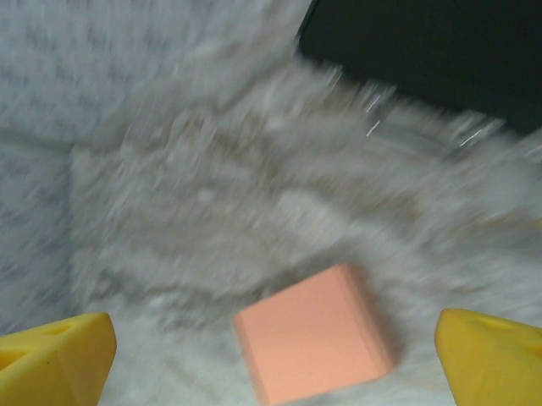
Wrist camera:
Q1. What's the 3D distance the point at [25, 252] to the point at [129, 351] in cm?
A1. 35 cm

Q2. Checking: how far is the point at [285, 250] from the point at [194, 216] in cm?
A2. 17 cm

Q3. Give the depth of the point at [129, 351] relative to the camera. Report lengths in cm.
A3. 57 cm

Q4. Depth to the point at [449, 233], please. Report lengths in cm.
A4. 30 cm

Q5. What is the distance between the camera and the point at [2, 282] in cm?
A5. 66 cm

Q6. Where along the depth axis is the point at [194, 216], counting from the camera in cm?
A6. 50 cm

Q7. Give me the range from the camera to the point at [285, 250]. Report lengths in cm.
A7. 40 cm

